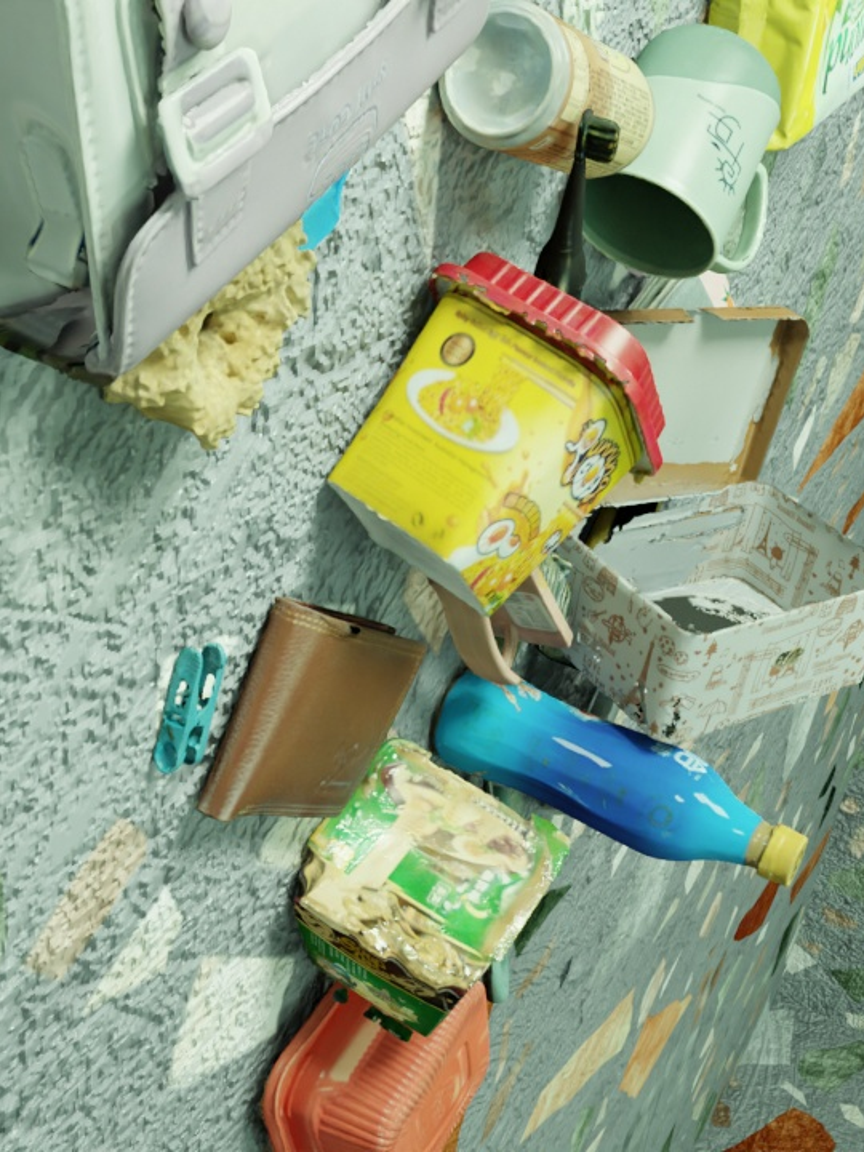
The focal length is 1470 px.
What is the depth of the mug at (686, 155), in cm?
76.2
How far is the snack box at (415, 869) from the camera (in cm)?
79.5
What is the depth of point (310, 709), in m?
0.663
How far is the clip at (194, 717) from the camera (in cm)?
59.3
